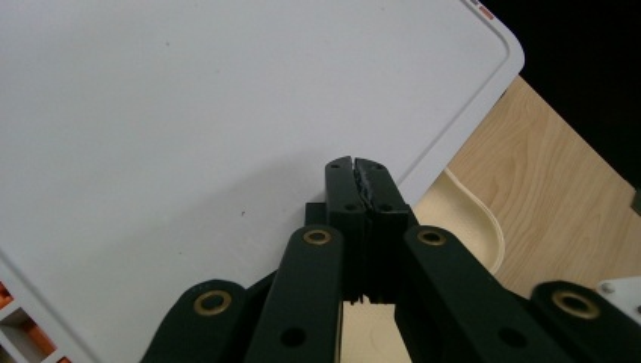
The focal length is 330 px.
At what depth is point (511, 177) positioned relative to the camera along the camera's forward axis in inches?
15.41

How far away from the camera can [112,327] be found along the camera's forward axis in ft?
0.256

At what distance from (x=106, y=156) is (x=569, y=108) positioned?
60.7 centimetres

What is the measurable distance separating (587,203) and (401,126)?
425 mm

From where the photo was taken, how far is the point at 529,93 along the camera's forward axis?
0.477 m

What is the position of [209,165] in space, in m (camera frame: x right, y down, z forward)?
(-0.034, -0.005, 0.103)

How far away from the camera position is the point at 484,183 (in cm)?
37.3

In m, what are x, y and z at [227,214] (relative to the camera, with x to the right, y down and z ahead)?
(-0.027, 0.010, 0.098)

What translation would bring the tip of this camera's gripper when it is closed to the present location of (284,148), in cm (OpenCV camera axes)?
(-2.2, -1.8, 0.1)

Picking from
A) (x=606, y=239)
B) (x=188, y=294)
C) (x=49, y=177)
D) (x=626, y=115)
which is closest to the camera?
(x=188, y=294)

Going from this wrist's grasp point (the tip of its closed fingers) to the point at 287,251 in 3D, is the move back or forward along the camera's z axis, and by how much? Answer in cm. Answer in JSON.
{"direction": "back", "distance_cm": 4.4}

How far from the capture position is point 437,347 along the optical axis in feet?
0.203

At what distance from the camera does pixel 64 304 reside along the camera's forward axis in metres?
0.077

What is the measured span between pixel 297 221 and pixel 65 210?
0.062 meters

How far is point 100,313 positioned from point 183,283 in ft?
0.064

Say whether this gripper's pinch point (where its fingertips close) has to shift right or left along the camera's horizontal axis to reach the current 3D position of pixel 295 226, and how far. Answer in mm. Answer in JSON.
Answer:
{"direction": "left", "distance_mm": 18}

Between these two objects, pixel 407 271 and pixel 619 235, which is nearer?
pixel 407 271

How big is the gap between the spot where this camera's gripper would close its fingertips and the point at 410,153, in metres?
0.035

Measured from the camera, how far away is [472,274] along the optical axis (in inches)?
2.40

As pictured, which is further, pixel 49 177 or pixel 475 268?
pixel 49 177

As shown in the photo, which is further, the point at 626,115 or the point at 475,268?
the point at 626,115

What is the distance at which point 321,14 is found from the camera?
145 mm

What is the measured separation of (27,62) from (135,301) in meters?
0.080

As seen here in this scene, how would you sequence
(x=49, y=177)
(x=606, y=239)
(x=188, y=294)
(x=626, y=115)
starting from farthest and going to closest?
(x=626, y=115)
(x=606, y=239)
(x=49, y=177)
(x=188, y=294)

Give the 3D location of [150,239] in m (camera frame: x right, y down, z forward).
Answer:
(-0.046, 0.016, 0.089)

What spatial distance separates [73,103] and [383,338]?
260 mm

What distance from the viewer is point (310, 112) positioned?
12.2cm
